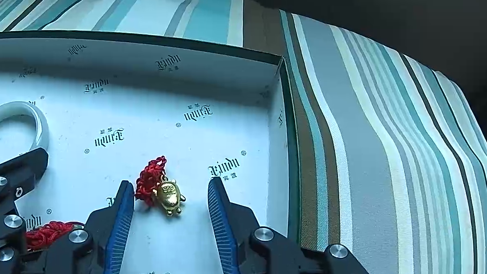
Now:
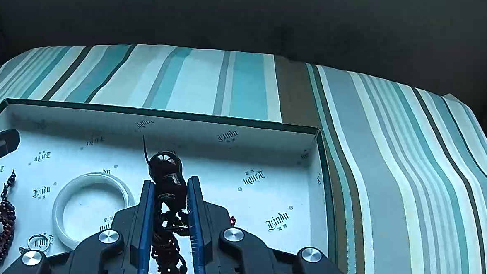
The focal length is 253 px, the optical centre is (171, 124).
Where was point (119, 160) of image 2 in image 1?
[48, 90]
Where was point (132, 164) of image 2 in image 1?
[59, 95]
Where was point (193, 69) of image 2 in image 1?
[149, 4]
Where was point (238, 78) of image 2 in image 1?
[199, 13]
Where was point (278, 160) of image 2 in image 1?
[231, 95]
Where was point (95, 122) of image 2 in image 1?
[29, 51]
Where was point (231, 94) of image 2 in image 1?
[187, 27]
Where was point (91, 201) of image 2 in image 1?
[12, 135]
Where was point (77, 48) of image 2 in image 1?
out of view
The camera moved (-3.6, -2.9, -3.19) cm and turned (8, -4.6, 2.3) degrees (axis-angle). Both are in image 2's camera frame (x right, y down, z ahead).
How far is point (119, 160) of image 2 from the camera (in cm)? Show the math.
Match in image 1: (48, 90)
Lens distortion: too large to triangulate
Estimated depth ≈ 22.3 cm
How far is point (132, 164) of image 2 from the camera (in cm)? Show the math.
Match in image 1: (59, 95)
Lens distortion: too large to triangulate
Estimated depth ≈ 21.8 cm
